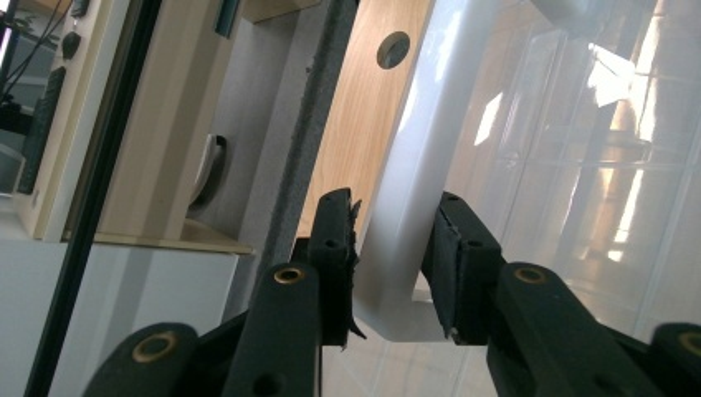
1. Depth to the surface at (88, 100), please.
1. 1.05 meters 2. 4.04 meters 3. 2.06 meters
1.
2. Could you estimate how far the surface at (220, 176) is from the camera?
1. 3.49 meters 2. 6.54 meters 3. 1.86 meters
3.
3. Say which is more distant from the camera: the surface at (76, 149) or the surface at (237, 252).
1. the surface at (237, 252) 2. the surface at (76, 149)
1.
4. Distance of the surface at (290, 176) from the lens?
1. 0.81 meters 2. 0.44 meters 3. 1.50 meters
3.
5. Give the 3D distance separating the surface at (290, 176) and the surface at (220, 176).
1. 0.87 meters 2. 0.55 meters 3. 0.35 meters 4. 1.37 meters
2.
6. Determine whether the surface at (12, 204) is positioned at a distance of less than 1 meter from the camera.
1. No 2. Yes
1.
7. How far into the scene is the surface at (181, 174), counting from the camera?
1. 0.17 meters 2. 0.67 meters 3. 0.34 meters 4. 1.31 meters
4.
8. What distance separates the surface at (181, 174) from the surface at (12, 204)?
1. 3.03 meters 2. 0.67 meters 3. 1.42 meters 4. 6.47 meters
2.
